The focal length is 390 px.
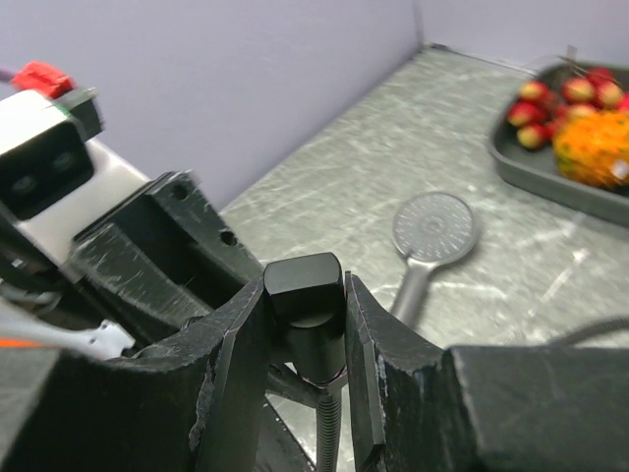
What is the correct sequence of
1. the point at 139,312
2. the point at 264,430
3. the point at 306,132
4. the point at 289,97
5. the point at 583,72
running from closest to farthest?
the point at 139,312, the point at 264,430, the point at 583,72, the point at 289,97, the point at 306,132

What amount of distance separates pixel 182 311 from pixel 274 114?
2.070 feet

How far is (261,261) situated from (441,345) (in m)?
0.310

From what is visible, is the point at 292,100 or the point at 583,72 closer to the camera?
the point at 583,72

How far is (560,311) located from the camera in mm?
465

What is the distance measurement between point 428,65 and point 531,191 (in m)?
0.409

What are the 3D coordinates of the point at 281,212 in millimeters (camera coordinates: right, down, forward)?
(-72, -38, 693)

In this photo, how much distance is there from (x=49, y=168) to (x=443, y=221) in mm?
486

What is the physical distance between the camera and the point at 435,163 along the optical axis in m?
0.658

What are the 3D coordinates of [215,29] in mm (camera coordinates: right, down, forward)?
(-166, -319, 600)

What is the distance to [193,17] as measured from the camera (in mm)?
570

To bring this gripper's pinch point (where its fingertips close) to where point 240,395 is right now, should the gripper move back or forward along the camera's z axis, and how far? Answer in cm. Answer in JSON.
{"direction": "back", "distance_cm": 6.1}

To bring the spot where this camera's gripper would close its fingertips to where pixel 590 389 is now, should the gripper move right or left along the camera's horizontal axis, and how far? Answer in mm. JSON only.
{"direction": "right", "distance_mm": 27}

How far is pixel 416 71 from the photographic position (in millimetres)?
829

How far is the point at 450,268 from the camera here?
21.18 inches

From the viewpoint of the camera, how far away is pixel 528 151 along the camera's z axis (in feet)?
1.987

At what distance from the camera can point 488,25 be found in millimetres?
737

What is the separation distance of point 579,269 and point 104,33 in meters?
0.697

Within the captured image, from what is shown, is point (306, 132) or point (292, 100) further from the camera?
point (306, 132)

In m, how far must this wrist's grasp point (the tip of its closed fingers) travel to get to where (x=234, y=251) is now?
0.059

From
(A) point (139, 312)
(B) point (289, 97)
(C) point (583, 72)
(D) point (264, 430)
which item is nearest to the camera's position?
(A) point (139, 312)

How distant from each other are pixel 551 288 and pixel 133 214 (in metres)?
0.490

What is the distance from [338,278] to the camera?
12.1 cm

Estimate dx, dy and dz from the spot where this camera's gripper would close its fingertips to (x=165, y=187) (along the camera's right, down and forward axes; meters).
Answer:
(-0.070, -0.041, 0.037)

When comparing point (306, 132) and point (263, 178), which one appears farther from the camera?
point (306, 132)

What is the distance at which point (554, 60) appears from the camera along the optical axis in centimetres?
68.8

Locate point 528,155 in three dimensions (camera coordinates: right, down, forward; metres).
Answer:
(0.323, -0.123, 0.601)
